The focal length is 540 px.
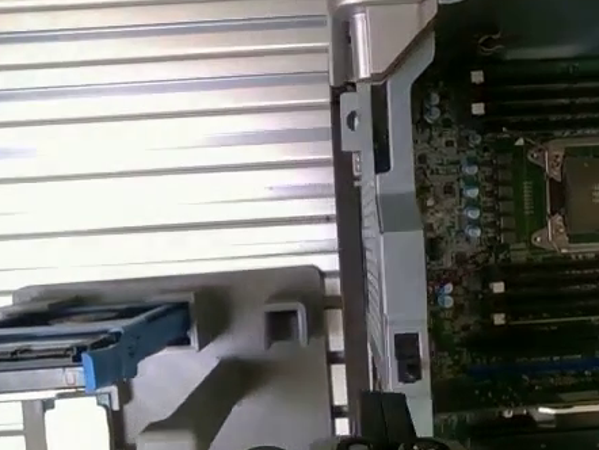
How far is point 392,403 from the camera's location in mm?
156

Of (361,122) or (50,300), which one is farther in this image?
(50,300)

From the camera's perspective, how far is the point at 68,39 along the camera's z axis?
0.40 metres

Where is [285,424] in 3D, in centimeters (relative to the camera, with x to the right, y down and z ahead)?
(-1.0, 14.0, 37.0)

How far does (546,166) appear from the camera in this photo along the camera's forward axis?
1.123 feet

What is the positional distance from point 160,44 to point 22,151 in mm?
124

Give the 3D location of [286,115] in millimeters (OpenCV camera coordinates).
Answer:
(-8, -76, 380)

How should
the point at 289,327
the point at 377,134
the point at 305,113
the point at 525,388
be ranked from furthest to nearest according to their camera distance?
the point at 305,113 → the point at 289,327 → the point at 525,388 → the point at 377,134

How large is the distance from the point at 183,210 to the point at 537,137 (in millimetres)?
246

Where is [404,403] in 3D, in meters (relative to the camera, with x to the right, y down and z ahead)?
(0.032, 0.054, 0.157)

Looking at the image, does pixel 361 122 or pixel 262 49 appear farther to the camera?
pixel 262 49

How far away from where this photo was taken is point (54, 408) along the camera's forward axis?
367mm

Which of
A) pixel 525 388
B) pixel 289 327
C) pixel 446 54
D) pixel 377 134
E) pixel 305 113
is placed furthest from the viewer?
pixel 305 113

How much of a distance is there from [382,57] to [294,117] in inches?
6.75

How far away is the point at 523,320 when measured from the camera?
0.34m

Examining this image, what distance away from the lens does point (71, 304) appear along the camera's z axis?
1.234ft

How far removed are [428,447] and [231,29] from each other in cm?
33.6

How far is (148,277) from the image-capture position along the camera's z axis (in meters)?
0.38

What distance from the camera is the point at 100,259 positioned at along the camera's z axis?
0.39m

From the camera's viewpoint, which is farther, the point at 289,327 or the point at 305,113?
the point at 305,113

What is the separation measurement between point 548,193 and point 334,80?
0.526ft

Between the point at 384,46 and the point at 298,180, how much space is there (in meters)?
0.17

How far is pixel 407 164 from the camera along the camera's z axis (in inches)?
8.67
